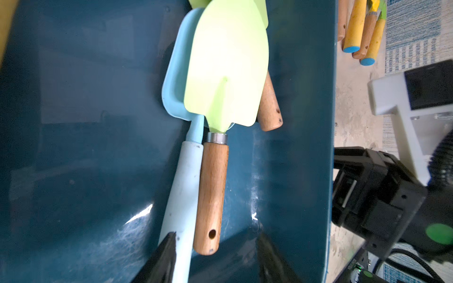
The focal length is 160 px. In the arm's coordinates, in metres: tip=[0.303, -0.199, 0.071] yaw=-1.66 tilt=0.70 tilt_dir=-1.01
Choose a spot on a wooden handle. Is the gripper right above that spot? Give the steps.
Wooden handle: pixel (214, 162)
Spot straight below the gripper: (197, 205)
Error right in the image ≈ 0.017 m
Error up in the image ≈ 0.029 m
Image right, in the arm's axes = (cos(yaw), sin(yaw)) = (cos(-1.66), sin(-1.66)) = (-0.089, -0.996)
Image up, in the arm's axes = (-sin(yaw), cos(yaw)) = (0.996, -0.089)
Move = error right × image right + error up × image up = 0.017 × (-0.089, -0.996) + 0.029 × (0.996, -0.089) = (0.027, -0.020) m
Goal = tip + move = (0.303, -0.199) + (0.027, -0.020) = (0.330, -0.219) m
Distance to move = √(0.027² + (-0.020)²) = 0.034 m
Lined up (within 0.02 m)? 0.034 ≥ 0.02, so no
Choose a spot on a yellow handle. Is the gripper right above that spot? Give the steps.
Yellow handle: pixel (353, 38)
Spot straight below the gripper: (197, 205)
Error right in the image ≈ 0.326 m
Error up in the image ≈ 0.205 m
Image right, in the arm's axes = (cos(yaw), sin(yaw)) = (cos(-1.66), sin(-1.66)) = (-0.089, -0.996)
Image up, in the arm's axes = (-sin(yaw), cos(yaw)) = (0.996, -0.089)
Move = error right × image right + error up × image up = 0.326 × (-0.089, -0.996) + 0.205 × (0.996, -0.089) = (0.175, -0.343) m
Goal = tip + move = (0.303, -0.199) + (0.175, -0.343) = (0.478, -0.542) m
Distance to move = √(0.175² + (-0.343)²) = 0.385 m
Lined up (within 0.02 m)? 0.385 ≥ 0.02, so no
